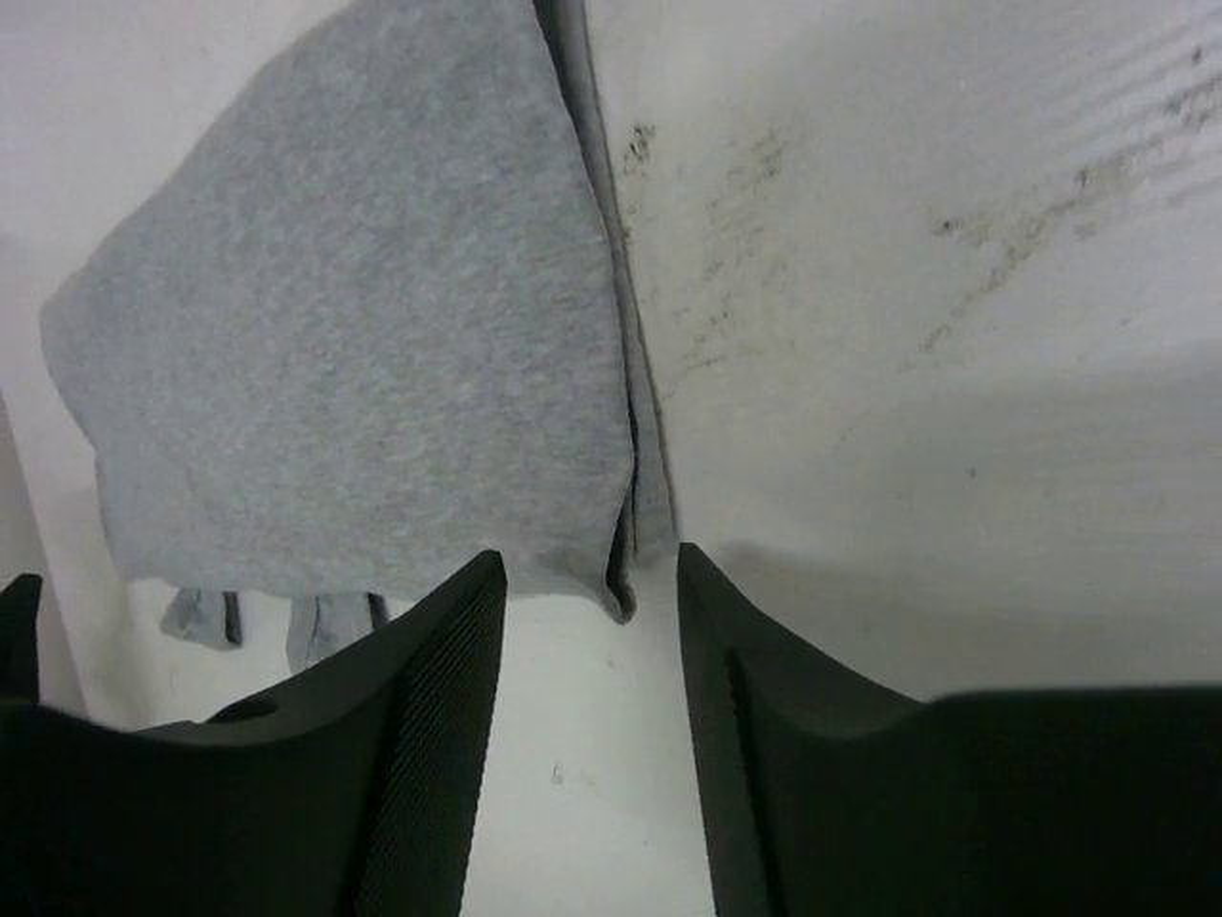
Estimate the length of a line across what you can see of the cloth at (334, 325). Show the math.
Actual size: about 17.9 cm
Edges: (263, 67), (409, 595)
Apparent size = sqrt((409 - 263)^2 + (595 - 67)^2) = 548 px
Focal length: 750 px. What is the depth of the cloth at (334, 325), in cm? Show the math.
Distance = focal length * actual size / apparent size = 750 * 17.9 / 548 = 24.5 cm
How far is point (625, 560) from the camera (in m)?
0.18
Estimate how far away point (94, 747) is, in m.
0.04
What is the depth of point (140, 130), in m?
0.34
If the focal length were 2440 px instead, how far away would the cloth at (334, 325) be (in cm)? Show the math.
Distance = focal length * actual size / apparent size = 2440 * 17.9 / 548 = 79.7 cm
